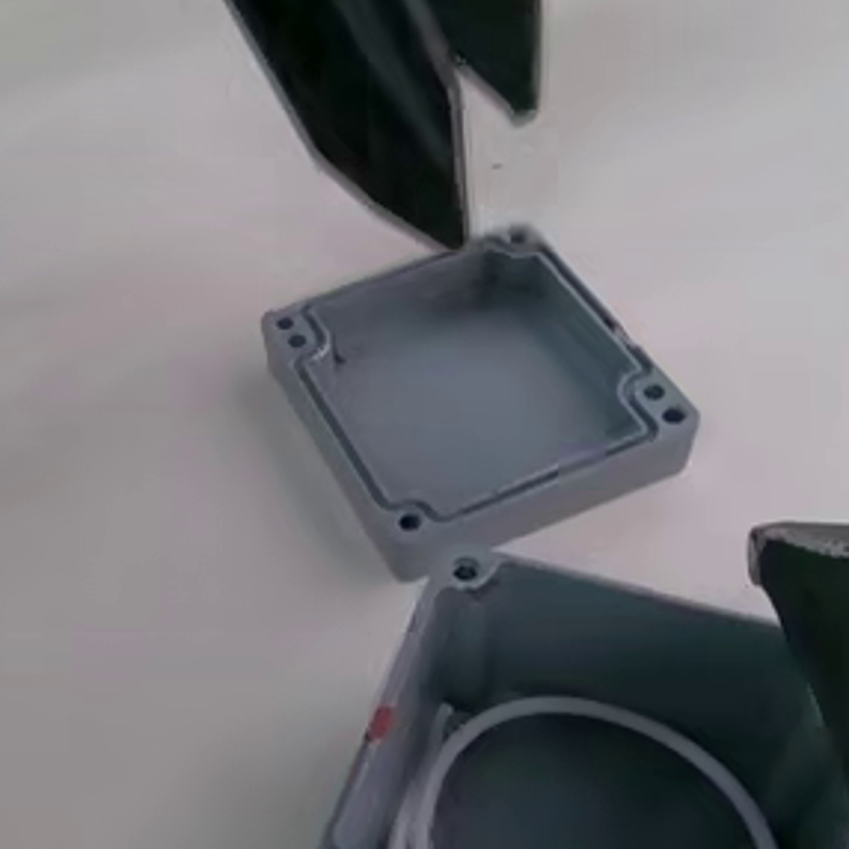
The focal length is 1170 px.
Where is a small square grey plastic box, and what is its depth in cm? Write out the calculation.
Pixel: (482, 405)
Opposite edges: (324, 453), (624, 332)
Size in the image = √((624 − 324)² + (453 − 332)²) = 323 px
Real size ≈ 7.3 cm
Depth = focal length × real size ÷ size in the image = 1170 × 7.3 ÷ 323 = 26.4 cm
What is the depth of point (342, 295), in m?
0.272
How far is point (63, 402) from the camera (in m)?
0.271
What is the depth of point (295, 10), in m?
0.172
